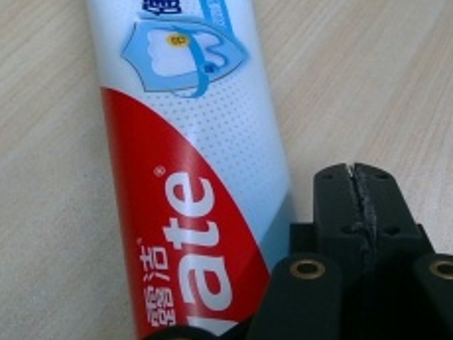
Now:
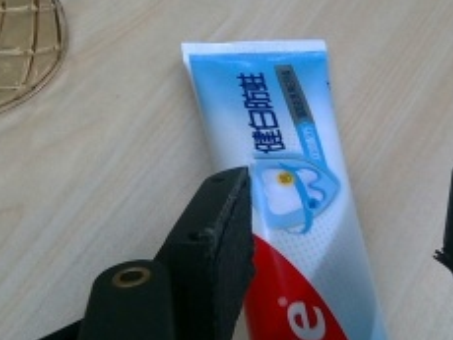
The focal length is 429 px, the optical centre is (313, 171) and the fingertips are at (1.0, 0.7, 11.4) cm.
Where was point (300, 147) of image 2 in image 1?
[200, 12]
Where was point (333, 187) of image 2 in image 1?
[239, 56]
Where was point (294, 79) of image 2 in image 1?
out of view
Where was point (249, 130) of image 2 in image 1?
out of view
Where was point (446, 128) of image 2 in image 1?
[382, 25]
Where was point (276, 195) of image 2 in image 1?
[164, 56]
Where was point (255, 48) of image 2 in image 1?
out of view
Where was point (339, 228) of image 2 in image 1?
[243, 98]
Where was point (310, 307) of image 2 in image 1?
[195, 178]
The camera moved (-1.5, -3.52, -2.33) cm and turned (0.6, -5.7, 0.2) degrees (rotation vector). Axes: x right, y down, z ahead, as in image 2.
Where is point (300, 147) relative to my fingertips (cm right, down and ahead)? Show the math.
In image 1: (200, 12)
Lens distortion: small
With the camera's turn undone = (200, 12) rotated by (-0.6, 5.7, -0.2) degrees = (244, 21)
Parallax in y = 21 - 147 = -126 px
Pixels from centre = 21 - 171 = -150 px
Depth = (focal length · move down - pixels from centre · move ahead) / parallax = (429 · (-3.52) - (-150) · (-2.33)) / (-126) = (-1510.08 - 349.5) / (-126) = -1859.58 / (-126) = 14.8 cm
Right of the camera = (x - centre x) · depth / focal length = (300 - 313) · 14.8 / 429 = -0.4 cm
Down from the camera = (y - centre y) · depth / focal length = (147 - 171) · 14.8 / 429 = -0.8 cm
Offset = (right, down, depth) - fingertips = (-0.4, -0.8, 14.8) - (1.0, 0.7, 11.4) = (-1.4, -1.5, 3.4) cm
Between the fingers? no
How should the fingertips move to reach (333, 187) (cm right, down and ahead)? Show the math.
In image 1: (239, 56)
Lens distortion: small
With the camera's turn undone = (239, 56) rotated by (-0.6, 5.7, -0.2) degrees = (282, 62)
Parallax in y = 62 - 187 = -125 px
Pixels from centre = 62 - 171 = -109 px
Depth = (focal length · move down - pixels from centre · move ahead) / parallax = (429 · (-3.52) - (-109) · (-2.33)) / (-125) = (-1510.08 - 253.97) / (-125) = -1764.05 / (-125) = 14.1 cm
Right of the camera = (x - centre x) · depth / focal length = (333 - 313) · 14.1 / 429 = 0.7 cm
Down from the camera = (y - centre y) · depth / focal length = (187 - 171) · 14.1 / 429 = 0.5 cm
Offset = (right, down, depth) - fingertips = (0.7, 0.5, 14.1) - (1.0, 0.7, 11.4) = (-0.3, -0.2, 2.7) cm
Between the fingers? no
